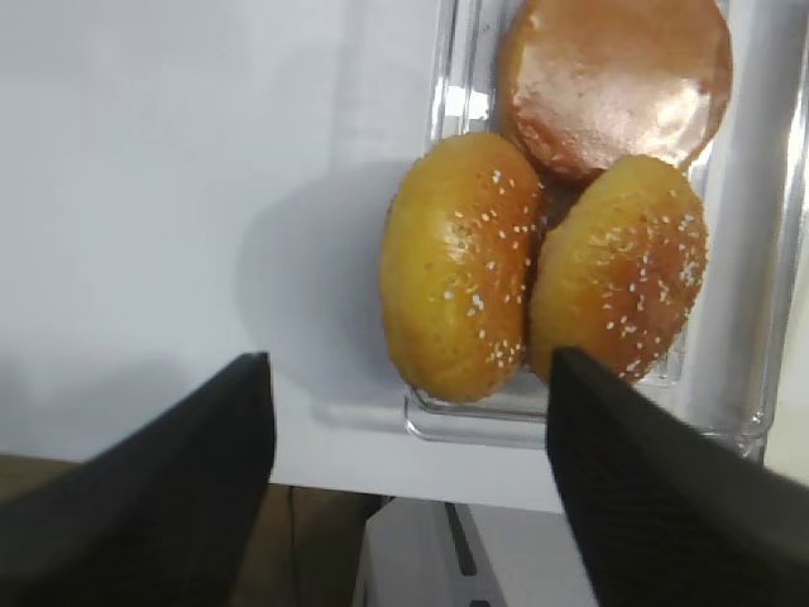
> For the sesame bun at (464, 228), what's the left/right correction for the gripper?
right: 1.6 cm
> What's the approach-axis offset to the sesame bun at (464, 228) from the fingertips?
6.8 cm
